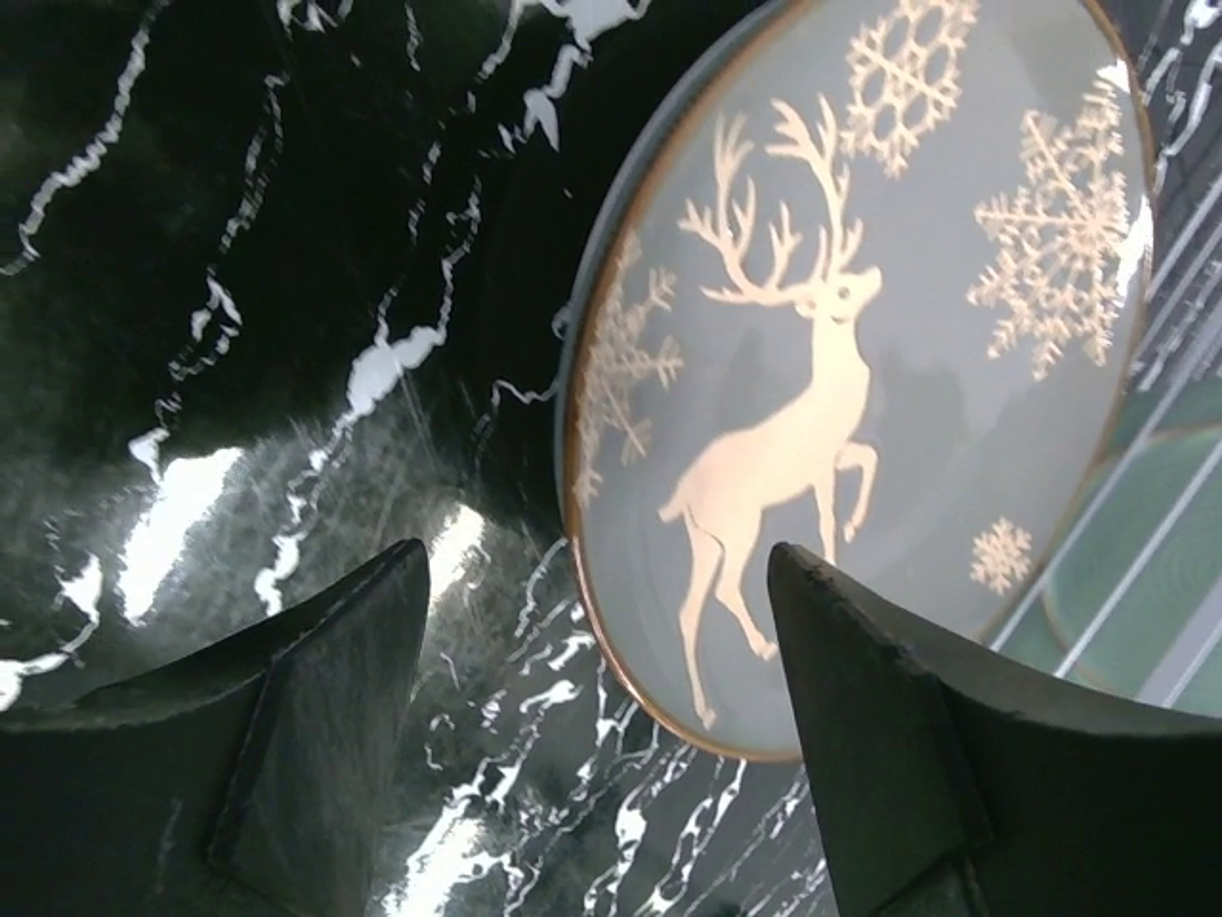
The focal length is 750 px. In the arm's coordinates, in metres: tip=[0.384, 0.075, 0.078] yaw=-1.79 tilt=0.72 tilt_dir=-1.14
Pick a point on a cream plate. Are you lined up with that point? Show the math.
Cream plate: at (863, 281)
Going straight down, the gripper lands at: (587, 548)
Offset right in the picture ≈ 0.093 m
Offset up in the picture ≈ 0.041 m
Picture right, in the arm's axes = (cos(yaw), sin(yaw)) = (cos(-1.79), sin(-1.79)) = (-0.217, -0.976)
Picture up, in the arm's axes = (-sin(yaw), cos(yaw)) = (0.976, -0.217)
Move = offset right × picture right + offset up × picture up = 0.093 × (-0.217, -0.976) + 0.041 × (0.976, -0.217) = (0.020, -0.100) m
New position = tip + move = (0.384, 0.075) + (0.020, -0.100) = (0.404, -0.025) m
Length of the move = √(0.020² + (-0.100)²) = 0.102 m
Lined up (within 0.02 m)? 0.102 ≥ 0.02, so no
